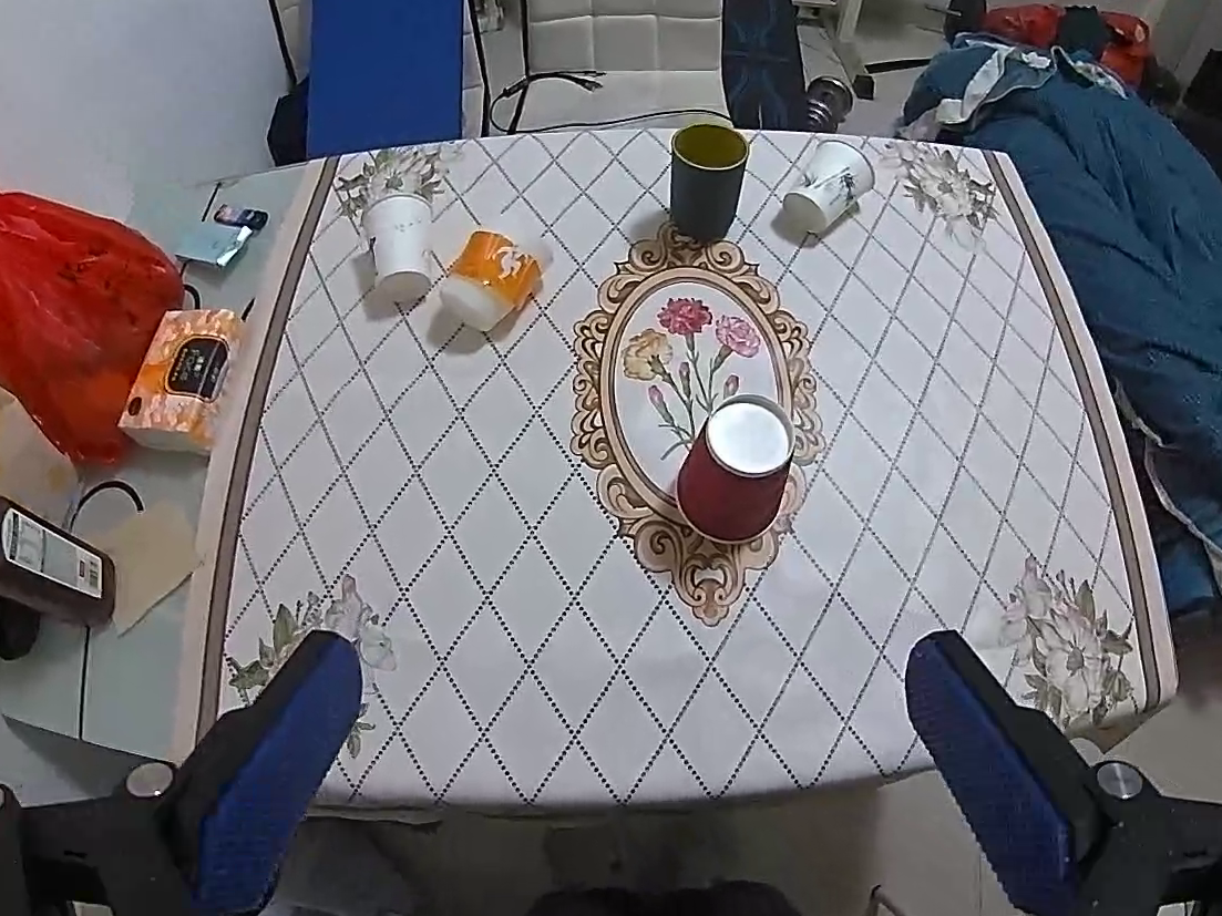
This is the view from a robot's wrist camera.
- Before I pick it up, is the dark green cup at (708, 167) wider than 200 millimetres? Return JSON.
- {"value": false}
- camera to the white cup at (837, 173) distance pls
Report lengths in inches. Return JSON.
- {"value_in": 24.2}
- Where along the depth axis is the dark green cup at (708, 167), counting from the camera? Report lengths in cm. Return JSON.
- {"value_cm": 55.6}
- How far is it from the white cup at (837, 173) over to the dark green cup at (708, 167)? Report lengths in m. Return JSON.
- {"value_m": 0.150}
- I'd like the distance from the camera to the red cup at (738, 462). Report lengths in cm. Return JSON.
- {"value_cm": 43.0}
